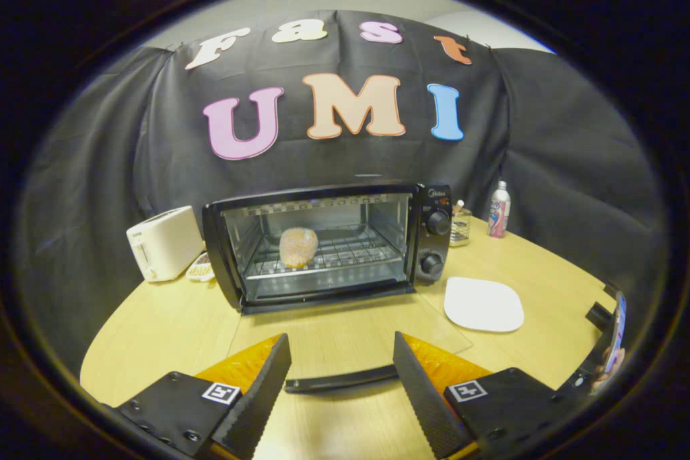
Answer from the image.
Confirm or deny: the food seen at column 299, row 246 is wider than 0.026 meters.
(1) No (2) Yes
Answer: (2) Yes
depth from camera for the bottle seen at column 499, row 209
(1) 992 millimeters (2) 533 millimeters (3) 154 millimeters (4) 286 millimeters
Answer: (2) 533 millimeters
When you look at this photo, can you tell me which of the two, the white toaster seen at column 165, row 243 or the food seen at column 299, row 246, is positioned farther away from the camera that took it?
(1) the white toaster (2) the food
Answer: (1) the white toaster
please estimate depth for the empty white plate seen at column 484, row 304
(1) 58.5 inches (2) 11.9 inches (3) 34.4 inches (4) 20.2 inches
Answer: (2) 11.9 inches
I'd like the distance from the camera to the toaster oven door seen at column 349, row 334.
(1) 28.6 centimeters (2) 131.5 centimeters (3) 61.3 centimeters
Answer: (1) 28.6 centimeters
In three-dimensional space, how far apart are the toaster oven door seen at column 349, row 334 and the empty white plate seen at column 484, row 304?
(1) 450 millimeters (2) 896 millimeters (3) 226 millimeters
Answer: (3) 226 millimeters
